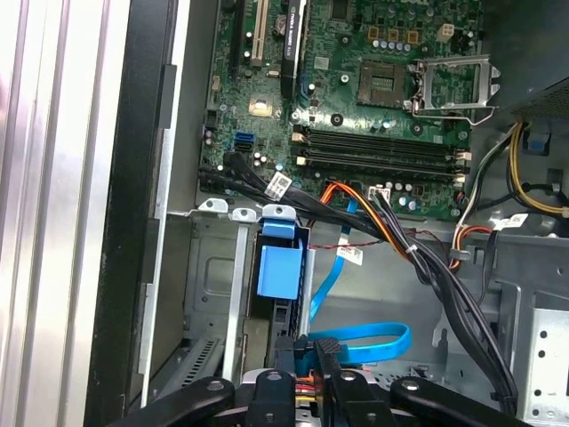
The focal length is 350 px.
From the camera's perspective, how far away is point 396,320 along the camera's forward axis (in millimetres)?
343

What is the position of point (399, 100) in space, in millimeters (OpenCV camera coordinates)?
(108, -108, 325)

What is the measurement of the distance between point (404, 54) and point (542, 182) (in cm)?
18.1

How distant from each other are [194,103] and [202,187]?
7.4 cm

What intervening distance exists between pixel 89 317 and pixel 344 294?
25.0 cm

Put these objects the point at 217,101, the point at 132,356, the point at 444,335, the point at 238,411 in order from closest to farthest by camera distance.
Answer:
the point at 238,411
the point at 132,356
the point at 444,335
the point at 217,101

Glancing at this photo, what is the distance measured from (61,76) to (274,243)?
30.5 cm

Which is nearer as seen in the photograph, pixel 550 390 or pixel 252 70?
pixel 550 390

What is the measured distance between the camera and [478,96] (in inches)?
12.06

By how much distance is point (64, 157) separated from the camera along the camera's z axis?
0.343m

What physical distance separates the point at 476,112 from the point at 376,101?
88 millimetres

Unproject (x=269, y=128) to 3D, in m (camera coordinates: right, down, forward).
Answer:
(-0.012, -0.082, 0.325)

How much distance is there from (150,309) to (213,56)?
0.814 ft

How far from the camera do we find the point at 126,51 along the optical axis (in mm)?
167

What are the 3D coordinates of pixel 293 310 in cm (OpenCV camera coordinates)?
(0.6, 5.1, 19.3)

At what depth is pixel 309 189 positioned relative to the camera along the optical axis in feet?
1.063

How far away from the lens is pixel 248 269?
0.619 feet

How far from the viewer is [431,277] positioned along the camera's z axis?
0.262 metres

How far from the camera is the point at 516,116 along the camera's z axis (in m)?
0.300

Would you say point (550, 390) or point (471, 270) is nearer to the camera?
point (550, 390)

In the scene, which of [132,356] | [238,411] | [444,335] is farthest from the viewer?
[444,335]

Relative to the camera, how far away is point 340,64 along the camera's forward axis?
327 millimetres

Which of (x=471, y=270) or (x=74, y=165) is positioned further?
(x=74, y=165)
